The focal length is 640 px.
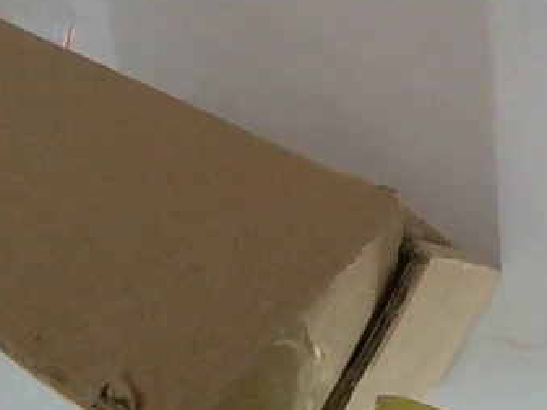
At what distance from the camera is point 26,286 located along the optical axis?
0.085m

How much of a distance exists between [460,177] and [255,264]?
0.170 meters

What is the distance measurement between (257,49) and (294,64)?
1.9 cm

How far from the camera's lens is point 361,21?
0.830 feet

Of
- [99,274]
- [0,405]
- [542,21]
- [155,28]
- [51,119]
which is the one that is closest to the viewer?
[99,274]

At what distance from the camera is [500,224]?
226 mm

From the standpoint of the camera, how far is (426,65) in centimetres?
24.1

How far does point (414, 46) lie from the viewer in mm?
243

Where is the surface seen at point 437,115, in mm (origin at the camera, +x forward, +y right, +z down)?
(238, 62, -34)

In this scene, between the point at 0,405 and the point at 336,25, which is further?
the point at 0,405

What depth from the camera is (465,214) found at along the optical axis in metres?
0.232

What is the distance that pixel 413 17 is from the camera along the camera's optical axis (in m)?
0.244

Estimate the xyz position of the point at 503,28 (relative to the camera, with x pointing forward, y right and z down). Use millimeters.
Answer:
(228, 85, -65)

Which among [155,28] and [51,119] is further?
[155,28]

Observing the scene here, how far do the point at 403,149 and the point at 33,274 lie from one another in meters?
0.179

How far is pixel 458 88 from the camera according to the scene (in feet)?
0.771

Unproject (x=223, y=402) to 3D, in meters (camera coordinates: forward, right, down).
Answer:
(0.071, -0.005, 0.022)

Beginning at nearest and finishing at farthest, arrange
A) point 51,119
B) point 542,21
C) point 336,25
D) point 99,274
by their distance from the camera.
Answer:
point 99,274 → point 51,119 → point 542,21 → point 336,25

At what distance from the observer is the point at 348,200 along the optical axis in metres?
0.087

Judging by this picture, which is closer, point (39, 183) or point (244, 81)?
point (39, 183)

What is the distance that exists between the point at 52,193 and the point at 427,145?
0.171 meters

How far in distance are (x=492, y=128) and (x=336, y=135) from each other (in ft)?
0.200
